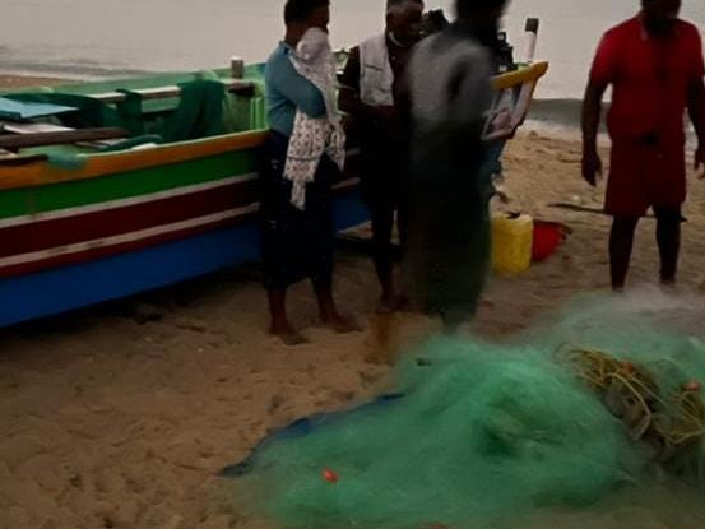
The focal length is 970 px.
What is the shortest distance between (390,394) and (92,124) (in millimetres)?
3126

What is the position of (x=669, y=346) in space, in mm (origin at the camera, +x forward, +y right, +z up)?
(3813, 1230, -313)

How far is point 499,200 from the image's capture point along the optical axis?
869 centimetres

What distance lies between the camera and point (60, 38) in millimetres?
37923

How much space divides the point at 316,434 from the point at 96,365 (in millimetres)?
1499

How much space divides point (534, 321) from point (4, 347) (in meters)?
2.84

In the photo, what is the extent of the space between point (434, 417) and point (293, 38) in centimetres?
206

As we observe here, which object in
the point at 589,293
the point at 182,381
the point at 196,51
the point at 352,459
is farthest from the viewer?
the point at 196,51

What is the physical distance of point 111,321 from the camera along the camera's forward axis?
5248 millimetres

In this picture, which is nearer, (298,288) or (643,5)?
(643,5)

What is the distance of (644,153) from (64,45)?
33345 mm

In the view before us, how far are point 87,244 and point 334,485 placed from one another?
2066 mm

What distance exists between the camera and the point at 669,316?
447cm

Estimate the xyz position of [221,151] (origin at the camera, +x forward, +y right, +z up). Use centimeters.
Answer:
(525, -72, 62)

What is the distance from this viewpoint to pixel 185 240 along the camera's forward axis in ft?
17.3

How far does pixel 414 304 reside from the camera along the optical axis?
4647 millimetres

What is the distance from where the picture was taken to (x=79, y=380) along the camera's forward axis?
4.50 m

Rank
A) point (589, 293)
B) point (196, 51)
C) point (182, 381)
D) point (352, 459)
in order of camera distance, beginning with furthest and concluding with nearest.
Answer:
point (196, 51)
point (589, 293)
point (182, 381)
point (352, 459)

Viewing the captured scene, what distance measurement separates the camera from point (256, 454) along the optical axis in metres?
3.73

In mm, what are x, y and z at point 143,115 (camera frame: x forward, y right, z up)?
(6539, -1434, 1022)

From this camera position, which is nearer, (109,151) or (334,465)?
(334,465)

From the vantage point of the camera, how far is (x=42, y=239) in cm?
457

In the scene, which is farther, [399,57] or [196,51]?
[196,51]
